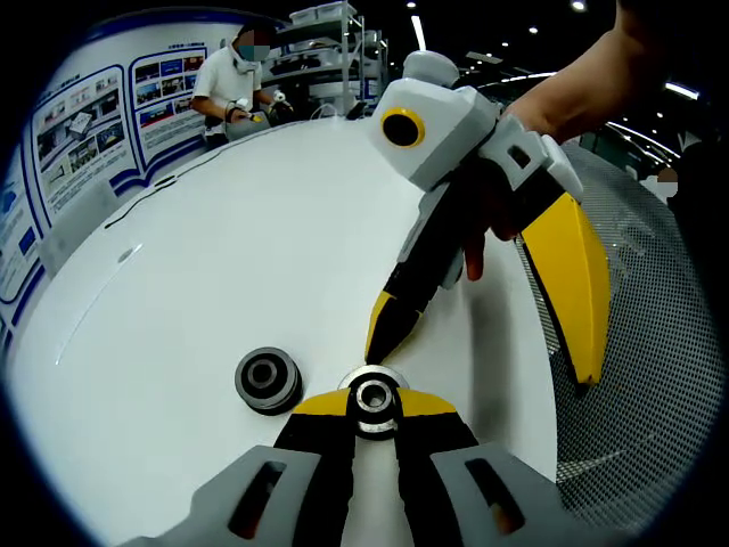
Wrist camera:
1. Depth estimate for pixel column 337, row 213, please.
30.5 centimeters.
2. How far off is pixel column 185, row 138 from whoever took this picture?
153.7 centimeters.
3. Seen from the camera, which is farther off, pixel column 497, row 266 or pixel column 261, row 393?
Pixel column 497, row 266.
